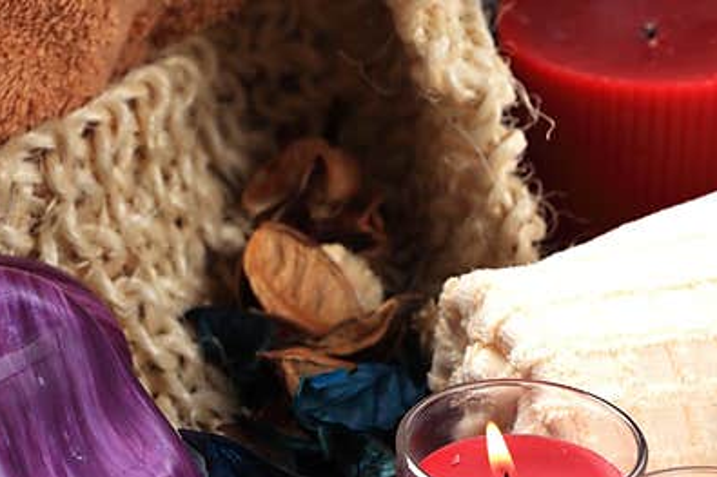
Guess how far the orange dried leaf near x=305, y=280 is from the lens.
Around 0.636 metres.
